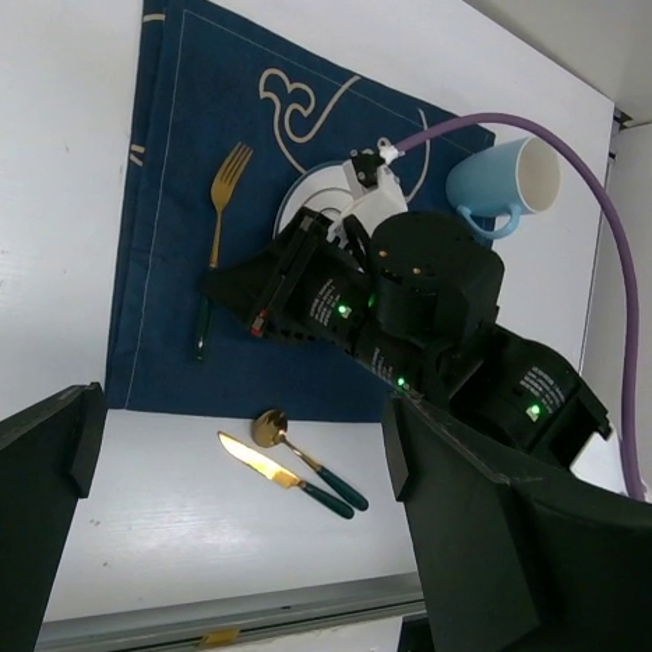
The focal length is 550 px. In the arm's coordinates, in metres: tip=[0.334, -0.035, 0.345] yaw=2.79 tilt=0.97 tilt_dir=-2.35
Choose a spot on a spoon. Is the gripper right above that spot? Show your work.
Spoon: pixel (312, 461)
Spot straight below the gripper: (37, 348)
Offset right in the image ~ 0.271 m
Offset up in the image ~ -0.124 m
Image right, in the arm's axes = (cos(yaw), sin(yaw)) = (cos(2.79), sin(2.79)) = (-0.939, 0.344)
Image up, in the arm's axes = (-sin(yaw), cos(yaw)) = (-0.344, -0.939)
Move = offset right * image right + offset up * image up = 0.271 * (-0.939, 0.344) + (-0.124) * (-0.344, -0.939) = (-0.212, 0.210) m
Target = tip + move = (0.334, -0.035) + (-0.212, 0.210) = (0.122, 0.175) m
Length of the move = sqrt((-0.212)**2 + 0.210**2) = 0.298 m
Lined up (within 0.02 m)? 0.298 >= 0.02, so no
